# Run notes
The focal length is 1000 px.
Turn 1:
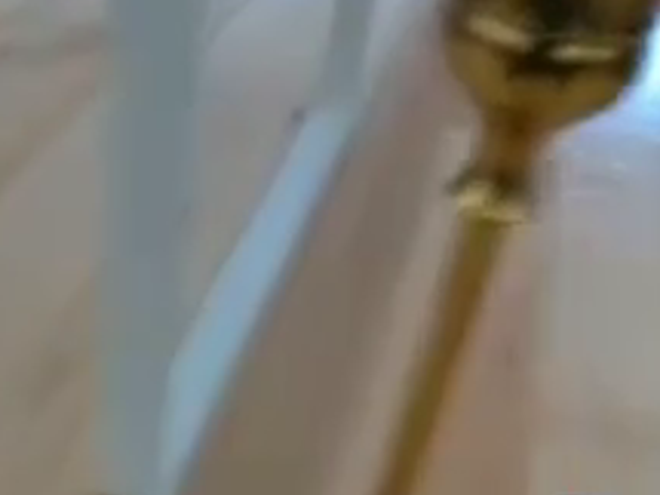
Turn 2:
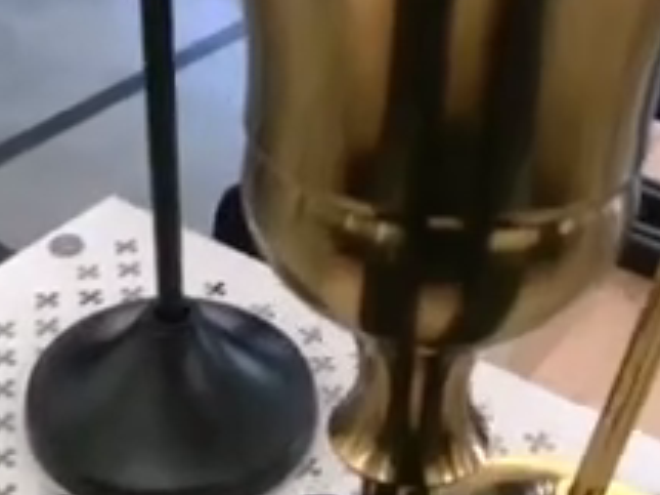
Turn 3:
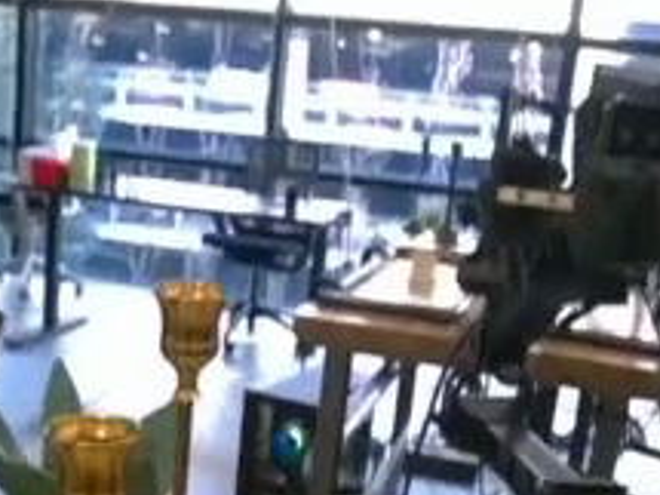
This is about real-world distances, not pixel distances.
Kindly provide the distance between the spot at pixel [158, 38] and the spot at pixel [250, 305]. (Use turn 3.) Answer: 1.435 m
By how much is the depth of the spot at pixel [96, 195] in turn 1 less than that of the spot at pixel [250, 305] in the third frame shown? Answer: 4.465 m
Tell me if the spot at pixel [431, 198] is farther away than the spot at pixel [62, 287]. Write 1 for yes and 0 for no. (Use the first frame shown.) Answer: 1
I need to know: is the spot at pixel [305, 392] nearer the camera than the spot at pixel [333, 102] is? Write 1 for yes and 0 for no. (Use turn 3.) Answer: 1
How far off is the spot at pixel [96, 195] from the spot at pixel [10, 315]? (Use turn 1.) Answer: 0.071 m
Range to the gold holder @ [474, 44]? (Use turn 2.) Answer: 0.061 m
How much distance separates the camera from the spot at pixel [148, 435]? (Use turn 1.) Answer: 0.210 m
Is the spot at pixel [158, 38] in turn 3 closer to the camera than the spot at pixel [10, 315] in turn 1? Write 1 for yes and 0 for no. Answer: 0
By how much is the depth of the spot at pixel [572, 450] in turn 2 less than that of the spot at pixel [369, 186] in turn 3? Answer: 4.732 m
